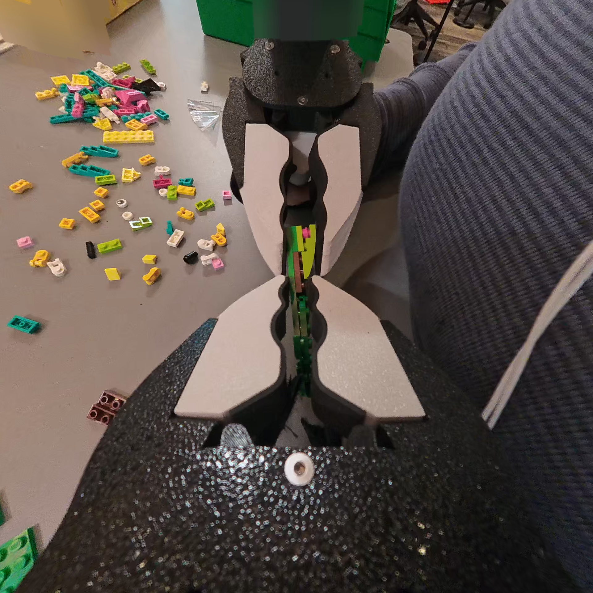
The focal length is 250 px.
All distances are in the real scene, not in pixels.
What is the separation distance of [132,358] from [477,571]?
191 millimetres

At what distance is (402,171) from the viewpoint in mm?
306

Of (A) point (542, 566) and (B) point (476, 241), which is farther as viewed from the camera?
(B) point (476, 241)

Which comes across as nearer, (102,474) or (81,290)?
(102,474)

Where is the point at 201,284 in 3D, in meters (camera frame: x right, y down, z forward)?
(-0.077, -0.010, 0.201)

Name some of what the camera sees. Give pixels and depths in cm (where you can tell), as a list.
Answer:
- clear plastic bag (203, 110)
- grey table (160, 321): 18.3 cm
- green box (224, 19): 37.6 cm

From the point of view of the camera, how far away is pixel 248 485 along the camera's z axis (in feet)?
0.155

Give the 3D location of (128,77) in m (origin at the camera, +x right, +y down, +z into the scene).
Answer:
(-0.211, -0.276, 0.313)

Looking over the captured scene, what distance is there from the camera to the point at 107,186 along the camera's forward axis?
23.5cm

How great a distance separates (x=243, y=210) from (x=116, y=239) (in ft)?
0.366

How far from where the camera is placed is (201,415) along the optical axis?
0.206ft

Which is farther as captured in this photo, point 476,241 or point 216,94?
point 216,94

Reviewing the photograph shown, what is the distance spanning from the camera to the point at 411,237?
17.8 centimetres

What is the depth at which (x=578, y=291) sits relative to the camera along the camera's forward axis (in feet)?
0.290

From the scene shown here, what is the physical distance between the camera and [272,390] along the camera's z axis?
6.9cm

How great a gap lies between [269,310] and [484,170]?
0.437 ft

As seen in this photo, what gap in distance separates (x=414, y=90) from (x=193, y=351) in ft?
1.034

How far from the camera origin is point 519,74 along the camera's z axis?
11.7 cm
